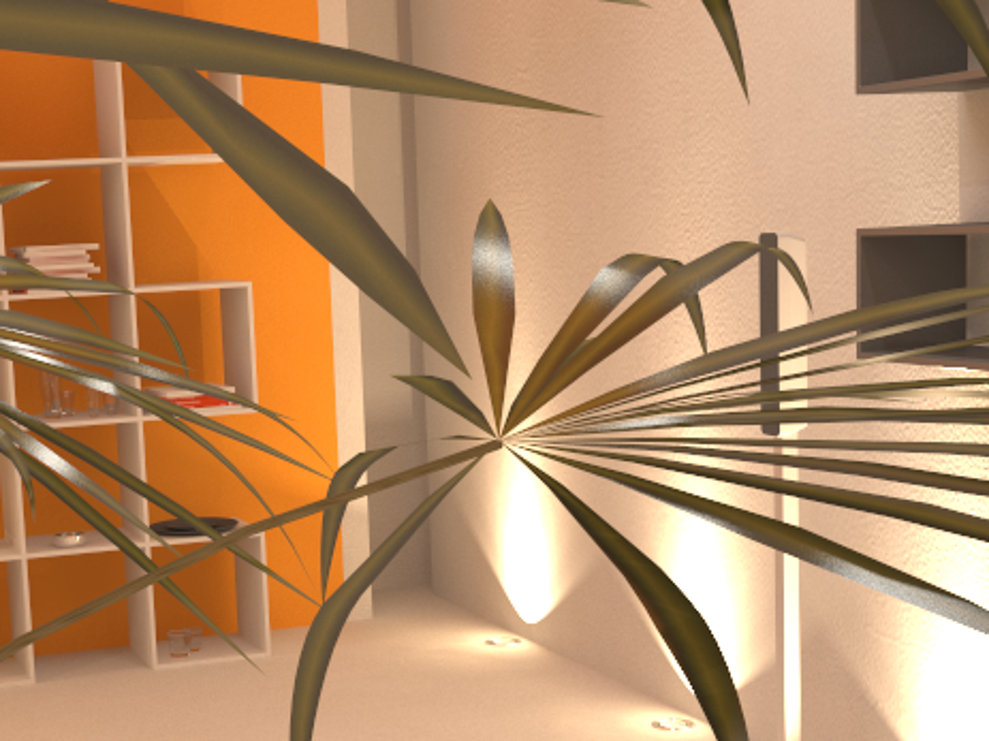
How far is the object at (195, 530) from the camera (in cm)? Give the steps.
Edges: (152, 529), (237, 526)
Actual size ≈ 27.7 cm
Size in pixels = √((237 - 152)² + (529 - 526)²) = 85 px
Focal length ≈ 1890 px
Distance = focal length · actual size / size in pixels = 1890 · 27.7 / 85 = 615.9 cm
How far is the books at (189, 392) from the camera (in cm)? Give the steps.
Edges: (145, 389), (233, 391)
Actual size ≈ 28.4 cm
Size in pixels = √((233 - 145)² + (391 - 389)²) = 88 px
Distance = focal length · actual size / size in pixels = 1890 · 28.4 / 88 = 610.0 cm
